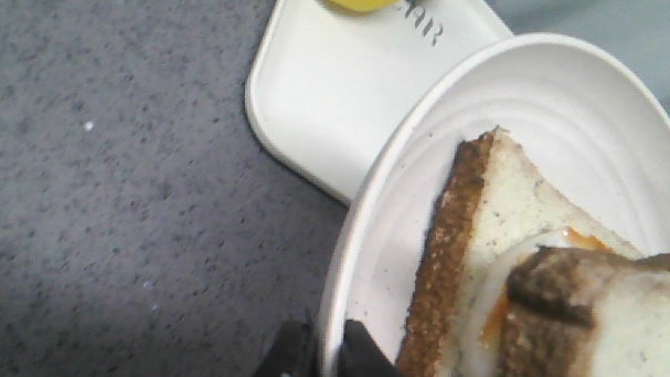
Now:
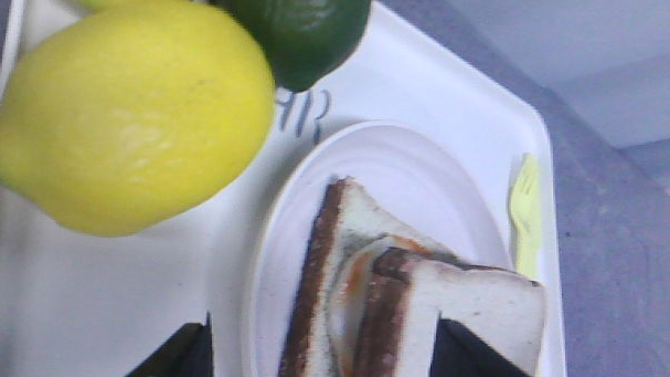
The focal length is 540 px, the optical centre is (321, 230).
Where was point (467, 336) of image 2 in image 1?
on the gripper
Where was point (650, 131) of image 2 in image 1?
out of view
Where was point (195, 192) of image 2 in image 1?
out of view
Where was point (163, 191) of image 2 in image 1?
out of view
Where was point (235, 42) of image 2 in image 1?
out of view
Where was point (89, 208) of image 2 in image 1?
out of view
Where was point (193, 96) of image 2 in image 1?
out of view
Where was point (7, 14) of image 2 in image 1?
out of view
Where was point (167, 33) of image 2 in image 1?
out of view
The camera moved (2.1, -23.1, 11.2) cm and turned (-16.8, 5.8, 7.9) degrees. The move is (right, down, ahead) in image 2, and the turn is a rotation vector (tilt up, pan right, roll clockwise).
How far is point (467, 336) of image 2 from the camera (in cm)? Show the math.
Match in image 1: it moves with the camera, so can't triangulate
Depth by eye ≈ 10.6 cm
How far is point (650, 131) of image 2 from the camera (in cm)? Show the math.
Match in image 1: out of view, so can't triangulate
Depth by eye ≈ 55.9 cm
